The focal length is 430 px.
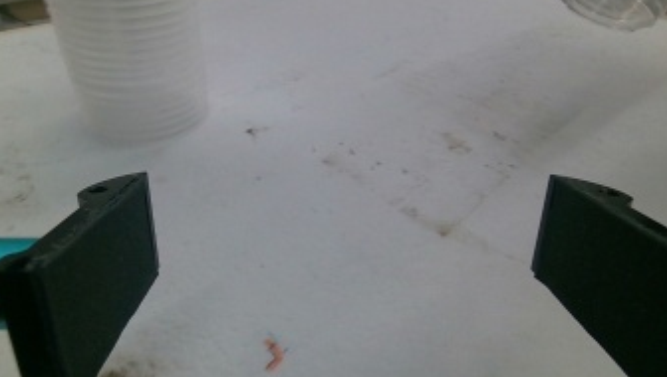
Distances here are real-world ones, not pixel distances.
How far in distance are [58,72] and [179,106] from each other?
0.417 feet

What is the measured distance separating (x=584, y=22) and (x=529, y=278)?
395mm

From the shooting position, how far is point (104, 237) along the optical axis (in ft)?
0.243

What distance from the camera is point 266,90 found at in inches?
11.35

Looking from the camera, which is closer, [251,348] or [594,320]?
[594,320]

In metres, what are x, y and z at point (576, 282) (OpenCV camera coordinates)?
(0.050, 0.020, 0.092)

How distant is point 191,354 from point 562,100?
11.44 inches

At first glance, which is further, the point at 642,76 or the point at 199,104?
the point at 642,76

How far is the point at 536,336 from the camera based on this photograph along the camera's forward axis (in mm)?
156

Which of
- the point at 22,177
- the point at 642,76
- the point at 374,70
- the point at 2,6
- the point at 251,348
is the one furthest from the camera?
the point at 2,6

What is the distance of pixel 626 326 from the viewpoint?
79 mm

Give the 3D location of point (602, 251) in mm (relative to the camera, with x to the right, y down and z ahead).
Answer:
(51, 12, 85)

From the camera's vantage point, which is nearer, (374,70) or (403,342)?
(403,342)

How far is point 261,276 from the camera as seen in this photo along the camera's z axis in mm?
165

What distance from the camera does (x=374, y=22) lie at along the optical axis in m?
0.414

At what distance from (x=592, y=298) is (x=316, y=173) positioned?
14.8 centimetres

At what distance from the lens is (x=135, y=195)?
0.287 ft

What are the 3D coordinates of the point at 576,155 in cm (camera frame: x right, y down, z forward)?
(13.7, -1.9, 25.2)

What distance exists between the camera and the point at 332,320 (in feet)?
0.503

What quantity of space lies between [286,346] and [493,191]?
5.22 inches

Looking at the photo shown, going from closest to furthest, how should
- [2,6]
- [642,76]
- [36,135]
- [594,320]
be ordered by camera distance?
1. [594,320]
2. [36,135]
3. [642,76]
4. [2,6]

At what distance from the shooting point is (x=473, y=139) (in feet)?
0.845

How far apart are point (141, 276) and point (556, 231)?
0.300 feet
